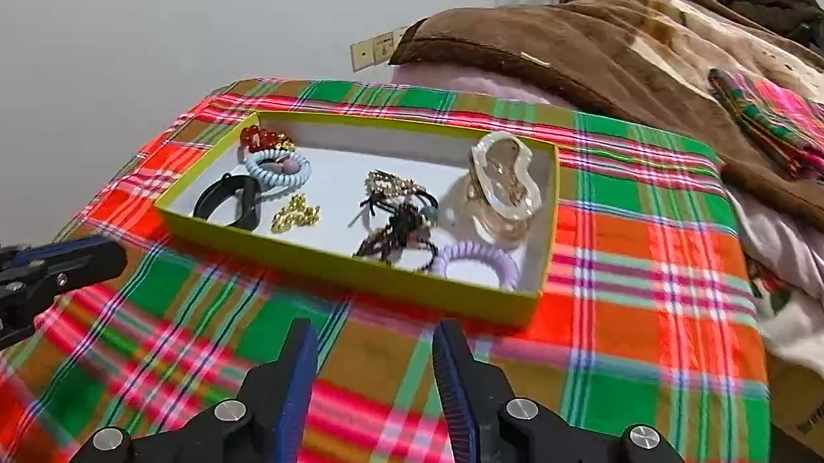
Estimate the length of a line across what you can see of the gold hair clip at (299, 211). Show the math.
Physical size: about 3.4 cm
Opposite edges: (274, 218), (317, 206)
Size in the image = sqrt((317 - 274)^2 + (218 - 206)^2) = 45 px
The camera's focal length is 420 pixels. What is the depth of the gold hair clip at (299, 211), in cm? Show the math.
Depth = focal length * physical size / size in the image = 420 * 3.4 / 45 = 31.7 cm
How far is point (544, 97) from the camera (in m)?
0.45
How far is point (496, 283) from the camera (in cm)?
23.7
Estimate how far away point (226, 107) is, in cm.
47.0
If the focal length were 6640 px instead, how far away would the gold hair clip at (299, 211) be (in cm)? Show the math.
Depth = focal length * physical size / size in the image = 6640 * 3.4 / 45 = 501.7 cm
